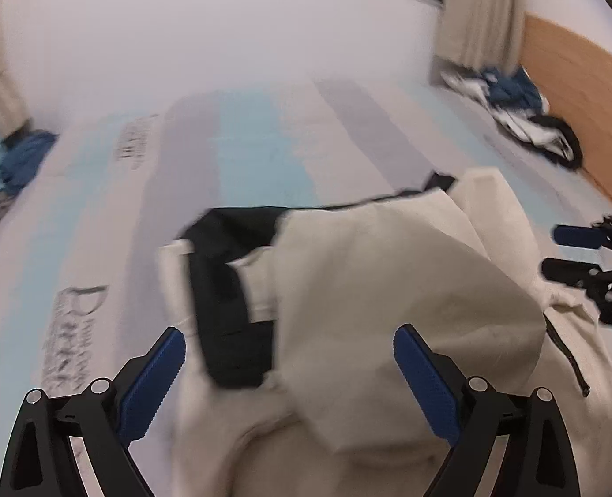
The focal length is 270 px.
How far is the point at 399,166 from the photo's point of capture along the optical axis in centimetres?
46.9

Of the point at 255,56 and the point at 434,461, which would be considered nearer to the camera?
the point at 434,461

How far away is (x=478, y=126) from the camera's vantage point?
67.0cm

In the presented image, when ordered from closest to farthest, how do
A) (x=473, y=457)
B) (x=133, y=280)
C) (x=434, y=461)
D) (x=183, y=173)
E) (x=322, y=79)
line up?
(x=473, y=457)
(x=434, y=461)
(x=133, y=280)
(x=183, y=173)
(x=322, y=79)

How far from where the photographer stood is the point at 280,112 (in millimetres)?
597

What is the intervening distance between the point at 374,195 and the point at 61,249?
1.637ft

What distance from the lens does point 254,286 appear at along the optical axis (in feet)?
0.771

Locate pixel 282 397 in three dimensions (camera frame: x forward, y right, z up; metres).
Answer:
(0.178, -0.016, -0.108)

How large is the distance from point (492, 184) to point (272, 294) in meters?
0.301

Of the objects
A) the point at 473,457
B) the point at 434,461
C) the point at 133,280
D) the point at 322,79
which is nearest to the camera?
the point at 473,457

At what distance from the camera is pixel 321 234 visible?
22.6 cm

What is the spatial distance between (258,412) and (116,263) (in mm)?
257

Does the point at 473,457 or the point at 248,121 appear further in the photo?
the point at 248,121

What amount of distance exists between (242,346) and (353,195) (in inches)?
11.36

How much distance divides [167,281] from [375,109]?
651mm

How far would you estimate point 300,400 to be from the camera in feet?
0.524

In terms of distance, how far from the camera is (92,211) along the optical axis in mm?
358

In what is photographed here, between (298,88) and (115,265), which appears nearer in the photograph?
(115,265)

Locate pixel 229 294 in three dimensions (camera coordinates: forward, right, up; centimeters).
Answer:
(22.0, -6.3, -3.8)

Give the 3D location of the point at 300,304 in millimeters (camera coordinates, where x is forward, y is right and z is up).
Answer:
(196, -4, -40)

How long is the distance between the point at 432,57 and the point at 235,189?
3.197 feet

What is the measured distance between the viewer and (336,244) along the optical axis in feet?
0.717

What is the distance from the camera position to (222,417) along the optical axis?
0.532 ft
